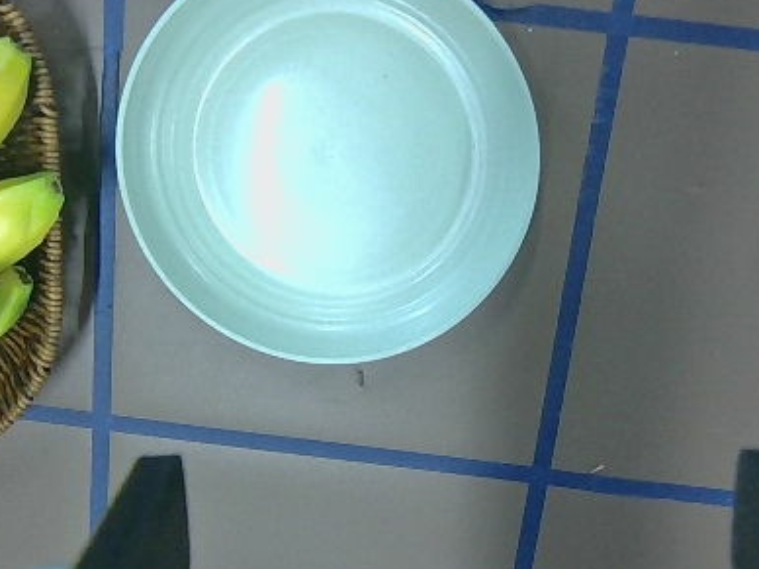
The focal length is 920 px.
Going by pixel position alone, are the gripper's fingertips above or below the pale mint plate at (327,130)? below
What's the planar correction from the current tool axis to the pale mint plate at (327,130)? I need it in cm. 5.0 cm left, 3.7 cm up
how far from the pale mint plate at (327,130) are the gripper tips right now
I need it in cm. roughly 30.0 cm
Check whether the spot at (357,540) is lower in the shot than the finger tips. yes
